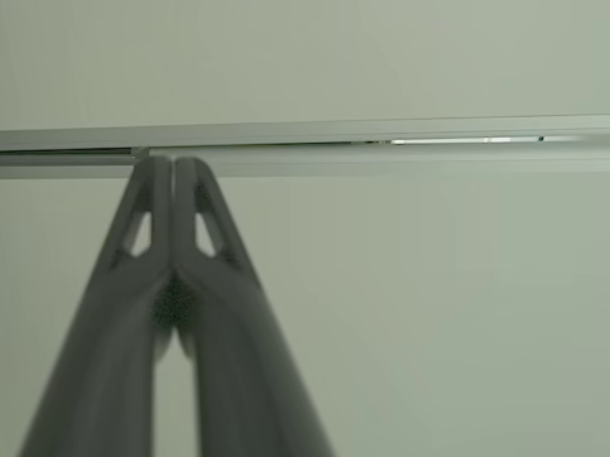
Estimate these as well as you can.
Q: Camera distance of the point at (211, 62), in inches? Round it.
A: 26
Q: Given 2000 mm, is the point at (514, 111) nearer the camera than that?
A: Yes
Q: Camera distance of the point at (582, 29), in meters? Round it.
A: 0.71
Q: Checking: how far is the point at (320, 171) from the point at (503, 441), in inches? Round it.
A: 20
